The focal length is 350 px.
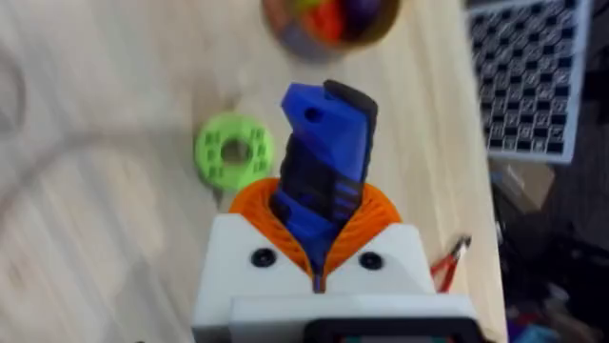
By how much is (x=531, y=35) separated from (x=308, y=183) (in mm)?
1573

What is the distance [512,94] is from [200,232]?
1.455m

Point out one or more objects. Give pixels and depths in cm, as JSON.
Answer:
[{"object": "blue screwdriver", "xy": [323, 162], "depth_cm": 16.4}]

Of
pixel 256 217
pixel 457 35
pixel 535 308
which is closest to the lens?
pixel 256 217

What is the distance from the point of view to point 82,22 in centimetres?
33.4

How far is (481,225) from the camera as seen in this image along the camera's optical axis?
0.634m

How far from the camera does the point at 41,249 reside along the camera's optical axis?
342 millimetres

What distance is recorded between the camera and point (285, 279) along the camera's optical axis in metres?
0.126

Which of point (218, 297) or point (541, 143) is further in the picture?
point (541, 143)

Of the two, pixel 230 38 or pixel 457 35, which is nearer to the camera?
pixel 230 38

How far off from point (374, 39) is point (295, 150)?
0.828ft

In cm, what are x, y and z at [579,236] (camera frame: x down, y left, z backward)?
(52.9, -202.2, -260.0)

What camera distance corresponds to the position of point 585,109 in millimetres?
2406

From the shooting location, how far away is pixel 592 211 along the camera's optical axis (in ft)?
8.628

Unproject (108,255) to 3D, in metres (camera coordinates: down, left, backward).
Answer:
(0.095, 0.212, -0.369)

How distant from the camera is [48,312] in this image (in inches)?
13.88

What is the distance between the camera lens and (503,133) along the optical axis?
1.449m

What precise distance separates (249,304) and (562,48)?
1.602m
